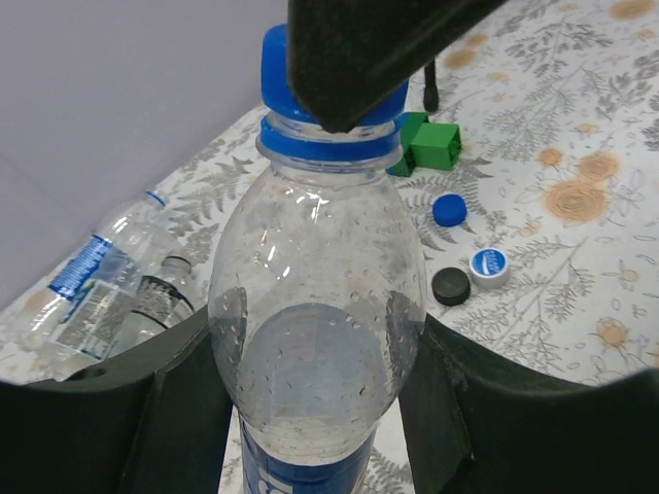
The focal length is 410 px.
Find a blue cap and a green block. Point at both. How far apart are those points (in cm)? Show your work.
Blue cap: at (449, 208), depth ≈ 36.2 cm
Green block: at (436, 143), depth ≈ 38.7 cm
Difference in the image plane ≈ 6.5 cm
Depth difference = 38.7 − 36.2 = 2.5 cm
Straight-line distance = √(difference in the image plane² + depth difference²) = √(6.5² + 2.5²) = 7.0 cm
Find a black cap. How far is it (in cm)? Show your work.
Location: (451, 287)
Edges: (451, 268), (451, 306)
Size in pixels = 306 − 268 = 38 px
True size ≈ 3.1 cm
Distance = focal length × true size ÷ size in pixels = 410 × 3.1 ÷ 38 = 33.4 cm
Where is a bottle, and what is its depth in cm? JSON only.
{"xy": [316, 297], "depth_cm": 8.7}
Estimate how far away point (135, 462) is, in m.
0.064
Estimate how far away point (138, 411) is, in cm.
6.3
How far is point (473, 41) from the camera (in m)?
0.514
